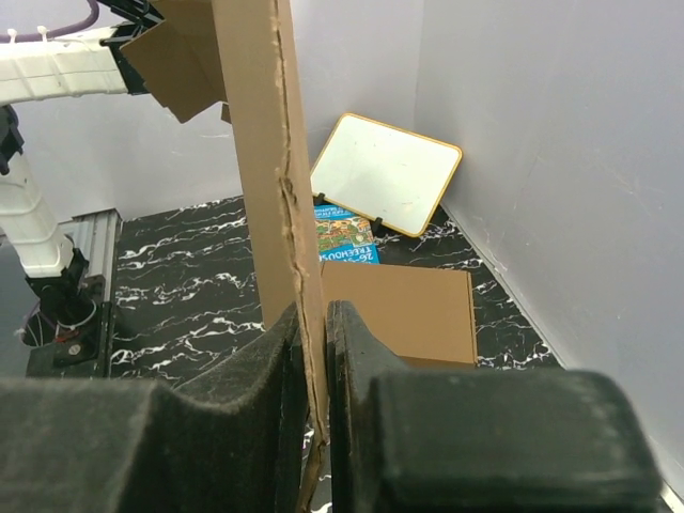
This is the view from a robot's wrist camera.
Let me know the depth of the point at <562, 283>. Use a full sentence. From where the picture was taken, the point at <562, 283> is about 671 mm away.
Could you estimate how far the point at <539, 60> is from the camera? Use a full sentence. The camera sees the point at <539, 60> at a depth of 617 mm.
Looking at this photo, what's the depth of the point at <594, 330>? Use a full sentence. The estimated depth of the point at <594, 330> from the camera is 626 mm.
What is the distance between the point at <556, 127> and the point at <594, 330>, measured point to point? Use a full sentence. The 3D distance between the point at <556, 127> and the point at <594, 330> comes to 309 mm.
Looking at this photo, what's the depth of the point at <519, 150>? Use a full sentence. The distance between the camera and the point at <519, 150> comes out to 702 mm.
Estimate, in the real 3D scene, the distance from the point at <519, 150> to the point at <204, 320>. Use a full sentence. The 3D distance between the point at <519, 150> and the point at <204, 320> comes to 621 mm.
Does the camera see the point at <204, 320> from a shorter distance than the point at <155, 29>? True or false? False
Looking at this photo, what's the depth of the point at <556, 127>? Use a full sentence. By my estimate, the point at <556, 127> is 617 mm from the camera.
